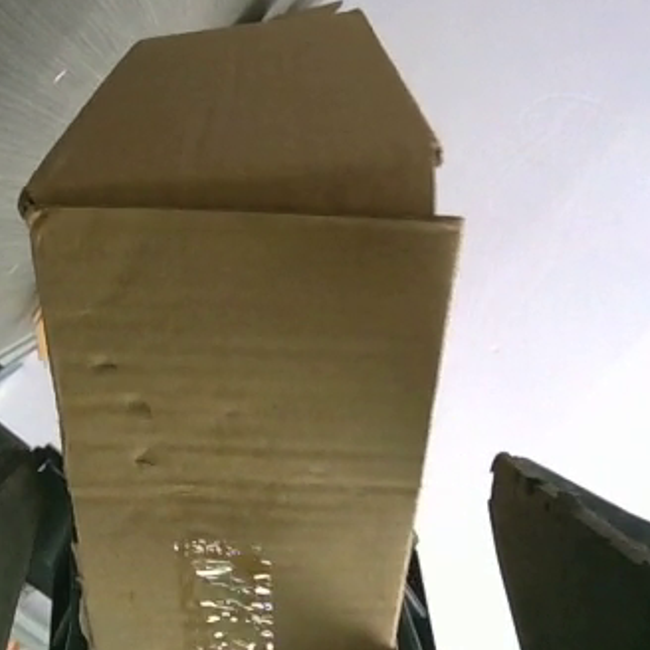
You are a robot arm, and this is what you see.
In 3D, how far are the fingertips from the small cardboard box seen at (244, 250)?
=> Approximately 0.065 meters.
